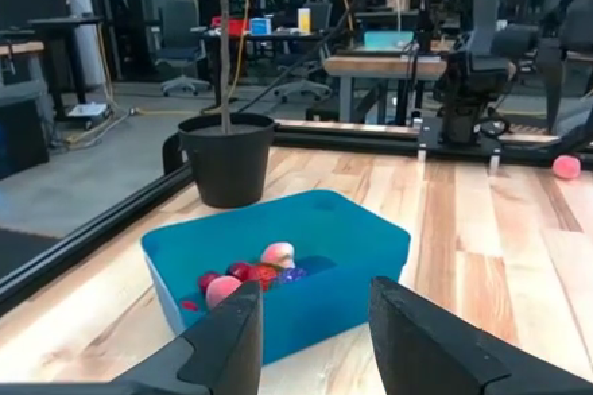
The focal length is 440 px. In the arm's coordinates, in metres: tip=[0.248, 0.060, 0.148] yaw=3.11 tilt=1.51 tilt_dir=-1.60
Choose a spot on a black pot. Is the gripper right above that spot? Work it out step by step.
Black pot: at (228, 157)
Where the gripper would land: below the picture
Gap right in the picture ≈ -0.066 m
Gap up in the picture ≈ 0.411 m
Picture right, in the arm's axes = (cos(yaw), sin(yaw)) = (cos(3.11), sin(3.11)) = (-1.000, 0.032)
Picture up, in the arm's axes = (-sin(yaw), cos(yaw)) = (-0.032, -1.000)
Move = gap right × picture right + gap up × picture up = -0.066 × (-1.000, 0.032) + 0.411 × (-0.032, -1.000) = (0.053, -0.413) m
Goal = tip + move = (0.248, 0.060) + (0.053, -0.413) = (0.301, -0.353) m
Distance to move = √(0.053² + (-0.413)²) = 0.416 m
Lined up (within 0.02 m)? 0.416 ≥ 0.02, so no
